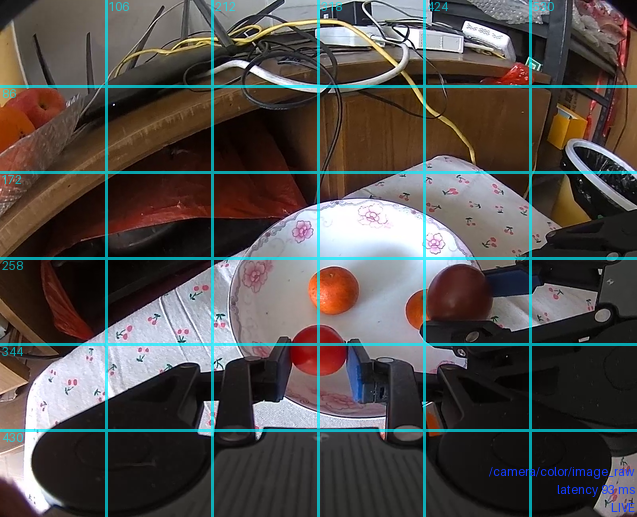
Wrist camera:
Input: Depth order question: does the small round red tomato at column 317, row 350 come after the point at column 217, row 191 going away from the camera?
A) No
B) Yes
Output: A
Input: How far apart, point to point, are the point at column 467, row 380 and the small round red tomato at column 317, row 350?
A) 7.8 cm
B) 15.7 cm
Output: A
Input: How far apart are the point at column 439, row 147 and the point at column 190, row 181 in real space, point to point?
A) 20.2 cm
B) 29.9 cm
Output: B
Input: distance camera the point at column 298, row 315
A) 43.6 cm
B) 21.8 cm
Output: B
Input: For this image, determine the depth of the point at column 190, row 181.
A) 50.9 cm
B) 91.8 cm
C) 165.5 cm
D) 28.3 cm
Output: D
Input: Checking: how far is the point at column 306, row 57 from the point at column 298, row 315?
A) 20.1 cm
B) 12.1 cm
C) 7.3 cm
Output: A
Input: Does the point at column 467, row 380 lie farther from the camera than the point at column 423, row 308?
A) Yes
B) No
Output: B
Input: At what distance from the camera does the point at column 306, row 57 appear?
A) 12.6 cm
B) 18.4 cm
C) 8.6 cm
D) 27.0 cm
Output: B
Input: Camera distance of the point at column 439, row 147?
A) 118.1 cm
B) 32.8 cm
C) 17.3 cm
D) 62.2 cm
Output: B
